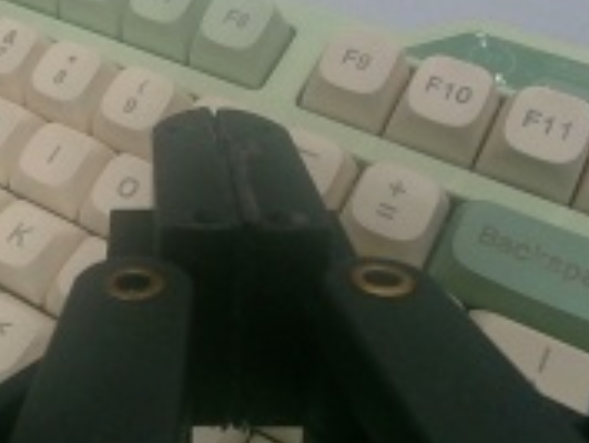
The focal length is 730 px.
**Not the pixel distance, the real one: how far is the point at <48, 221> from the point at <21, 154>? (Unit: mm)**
18 millimetres

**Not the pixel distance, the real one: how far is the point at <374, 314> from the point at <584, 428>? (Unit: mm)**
19 millimetres

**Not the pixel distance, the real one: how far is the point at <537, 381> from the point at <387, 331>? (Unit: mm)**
66 millimetres

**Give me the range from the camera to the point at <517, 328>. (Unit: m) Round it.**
0.13 metres

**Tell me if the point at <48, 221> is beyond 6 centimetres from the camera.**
Yes

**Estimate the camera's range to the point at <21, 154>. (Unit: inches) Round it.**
6 inches

